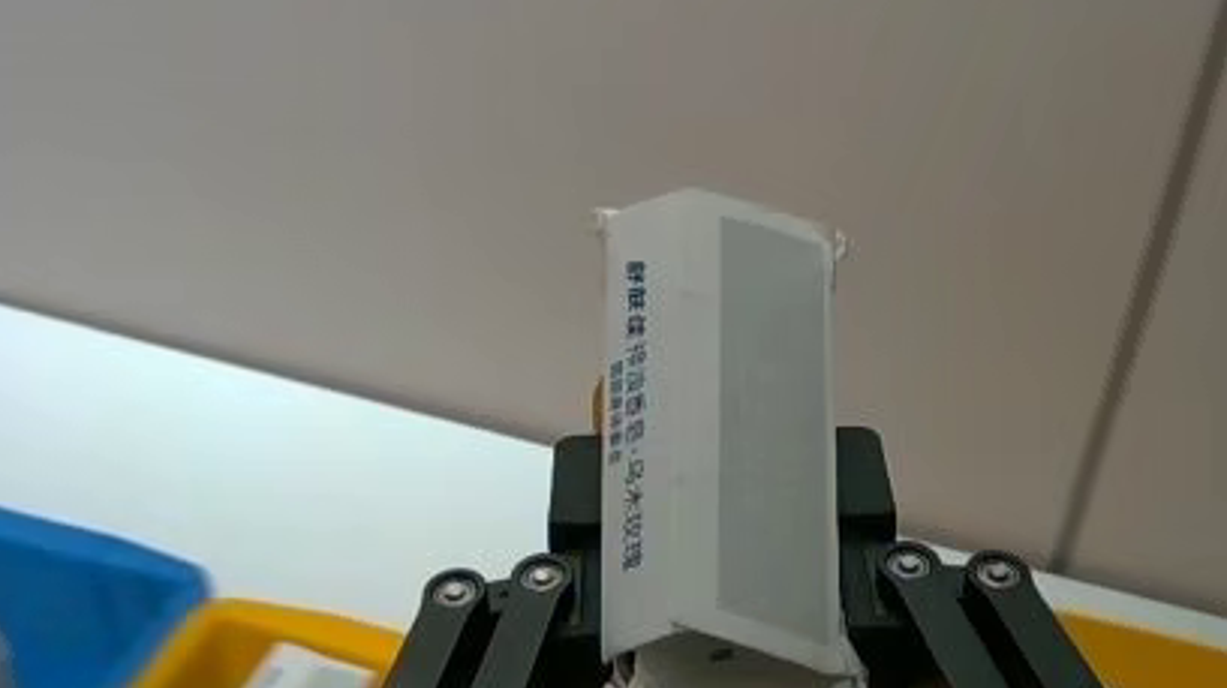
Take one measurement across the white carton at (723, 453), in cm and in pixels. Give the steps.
Real size ≈ 3.0 cm
Opposite edges: (604, 460), (835, 447)
Apparent size = sqrt((835 - 604)^2 + (460 - 447)^2) = 231 px
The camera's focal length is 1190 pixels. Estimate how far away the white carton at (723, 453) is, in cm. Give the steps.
Distance from the camera = focal length * real size / apparent size = 1190 * 3.0 / 231 = 15.5 cm
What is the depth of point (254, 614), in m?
0.439
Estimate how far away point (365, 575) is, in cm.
55.5
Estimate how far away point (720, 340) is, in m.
0.155
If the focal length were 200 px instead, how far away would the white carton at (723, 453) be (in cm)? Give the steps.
Distance from the camera = focal length * real size / apparent size = 200 * 3.0 / 231 = 2.6 cm
